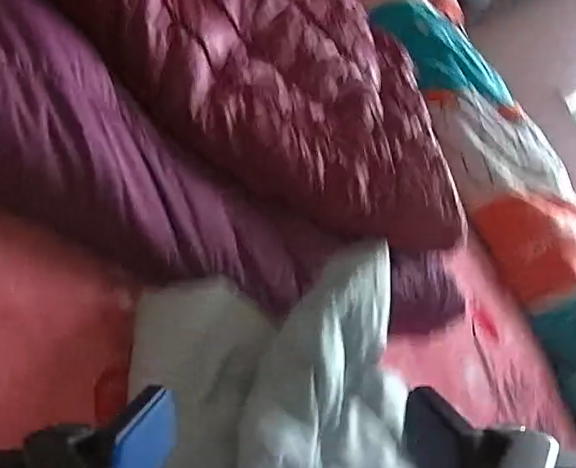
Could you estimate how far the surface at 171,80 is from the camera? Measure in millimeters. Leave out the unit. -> 295
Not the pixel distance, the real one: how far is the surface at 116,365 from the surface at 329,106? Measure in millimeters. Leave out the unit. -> 228
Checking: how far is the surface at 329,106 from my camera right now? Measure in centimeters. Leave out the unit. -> 40.2
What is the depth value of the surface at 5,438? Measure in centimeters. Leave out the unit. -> 18.9
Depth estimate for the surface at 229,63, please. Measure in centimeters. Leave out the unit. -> 33.3
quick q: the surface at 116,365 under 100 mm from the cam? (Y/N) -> N.
